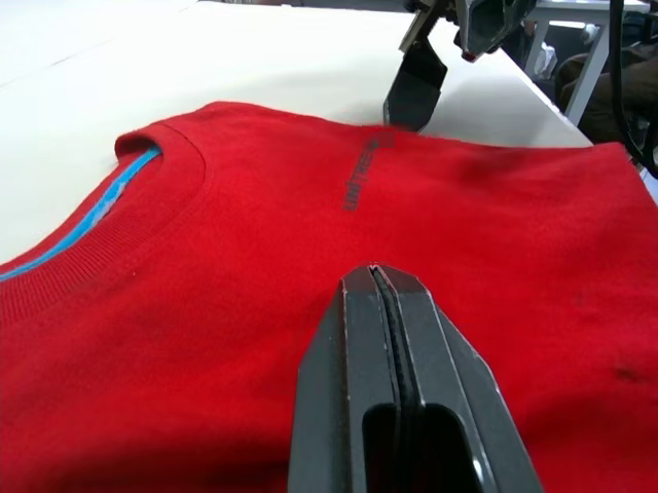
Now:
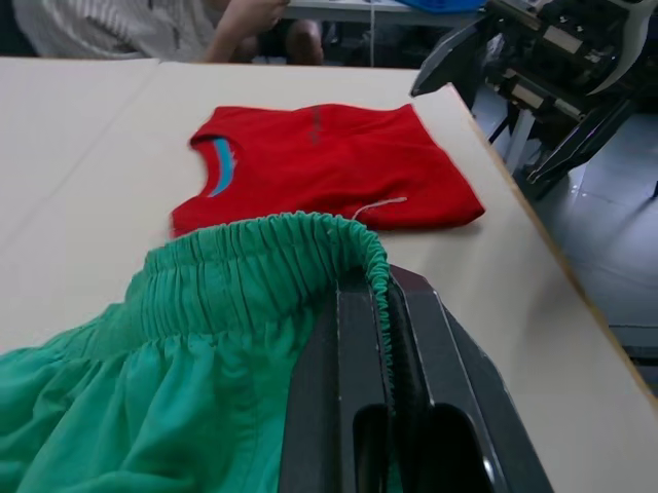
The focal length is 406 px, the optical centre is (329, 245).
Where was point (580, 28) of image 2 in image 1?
out of view
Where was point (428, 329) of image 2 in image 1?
on the gripper
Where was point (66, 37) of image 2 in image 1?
out of view
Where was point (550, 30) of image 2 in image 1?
out of view
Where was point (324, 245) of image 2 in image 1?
moved
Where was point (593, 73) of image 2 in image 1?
out of view
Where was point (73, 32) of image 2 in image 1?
out of view
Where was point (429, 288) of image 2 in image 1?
on the gripper
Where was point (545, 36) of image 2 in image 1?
out of view
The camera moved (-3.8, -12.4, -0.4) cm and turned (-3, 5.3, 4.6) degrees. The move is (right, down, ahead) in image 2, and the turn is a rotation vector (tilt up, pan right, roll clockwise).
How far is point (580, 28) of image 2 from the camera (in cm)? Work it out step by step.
Same point in image 1: out of view, so can't triangulate
Estimated depth ≈ 19.7 cm
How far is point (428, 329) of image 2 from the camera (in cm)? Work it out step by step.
Same point in image 1: it moves with the camera, so can't triangulate
Estimated depth ≈ 6.6 cm
